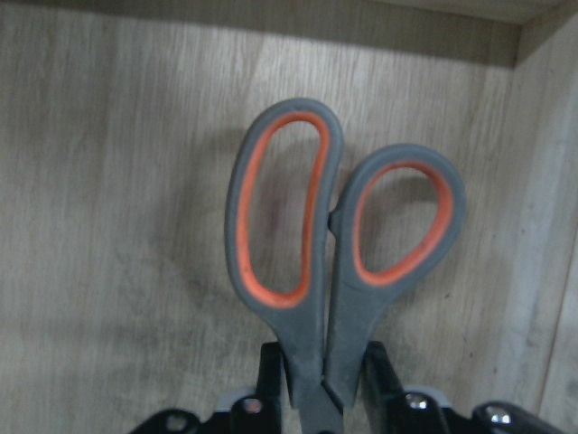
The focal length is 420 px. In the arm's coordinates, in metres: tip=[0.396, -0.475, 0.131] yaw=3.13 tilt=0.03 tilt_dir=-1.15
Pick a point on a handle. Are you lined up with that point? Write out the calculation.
Handle: at (293, 314)
Where the gripper would land: (322, 369)
Offset right in the image ≈ -0.009 m
Offset up in the image ≈ 0.029 m
Image right, in the arm's axes = (cos(yaw), sin(yaw)) = (cos(3.13), sin(3.13)) = (-1.000, 0.012)
Image up, in the arm's axes = (-sin(yaw), cos(yaw)) = (-0.012, -1.000)
Move = offset right · image right + offset up · image up = -0.009 · (-1.000, 0.012) + 0.029 · (-0.012, -1.000) = (0.009, -0.029) m
Target = tip + move = (0.396, -0.475) + (0.009, -0.029) = (0.405, -0.504) m
Distance to move = √(0.009² + (-0.029)²) = 0.030 m
Lined up (within 0.02 m)? 0.030 ≥ 0.02, so no
